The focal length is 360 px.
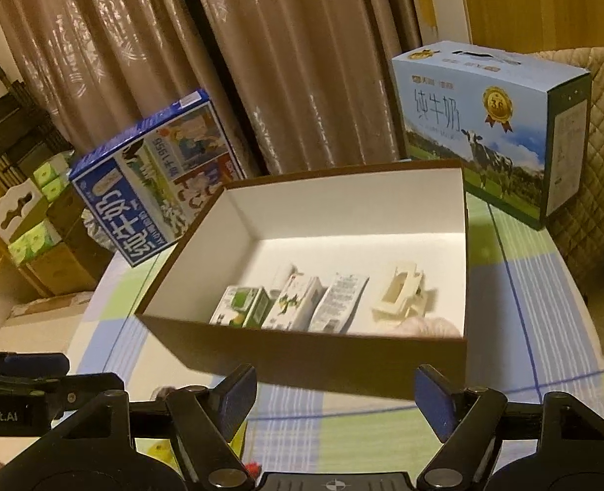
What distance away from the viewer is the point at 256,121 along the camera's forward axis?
1524mm

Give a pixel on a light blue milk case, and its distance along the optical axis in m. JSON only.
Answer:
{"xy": [489, 130], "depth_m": 0.416}

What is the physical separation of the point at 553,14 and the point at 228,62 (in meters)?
1.245

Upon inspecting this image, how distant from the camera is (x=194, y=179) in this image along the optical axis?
0.631 meters

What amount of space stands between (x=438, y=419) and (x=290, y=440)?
29.1 cm

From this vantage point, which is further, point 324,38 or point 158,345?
point 324,38

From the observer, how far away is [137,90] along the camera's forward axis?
4.821ft

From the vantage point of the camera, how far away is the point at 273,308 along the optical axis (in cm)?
44.4

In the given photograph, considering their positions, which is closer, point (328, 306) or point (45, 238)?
point (328, 306)

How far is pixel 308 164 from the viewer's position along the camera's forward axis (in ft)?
5.535

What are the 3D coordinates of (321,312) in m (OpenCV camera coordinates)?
(0.023, 0.078, 0.428)

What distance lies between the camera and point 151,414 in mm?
80

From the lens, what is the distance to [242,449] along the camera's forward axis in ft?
1.133

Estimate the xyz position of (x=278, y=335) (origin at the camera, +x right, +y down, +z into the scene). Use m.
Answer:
(-0.020, 0.074, 0.298)

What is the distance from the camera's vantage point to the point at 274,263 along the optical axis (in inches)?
21.50

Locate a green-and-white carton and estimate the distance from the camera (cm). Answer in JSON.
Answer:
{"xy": [240, 307], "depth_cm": 45.6}

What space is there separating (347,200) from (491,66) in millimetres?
267

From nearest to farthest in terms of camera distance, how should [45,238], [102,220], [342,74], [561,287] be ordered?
1. [561,287]
2. [102,220]
3. [45,238]
4. [342,74]

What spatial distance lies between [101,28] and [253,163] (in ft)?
3.341

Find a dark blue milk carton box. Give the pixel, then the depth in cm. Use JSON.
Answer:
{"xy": [159, 184], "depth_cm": 61.0}
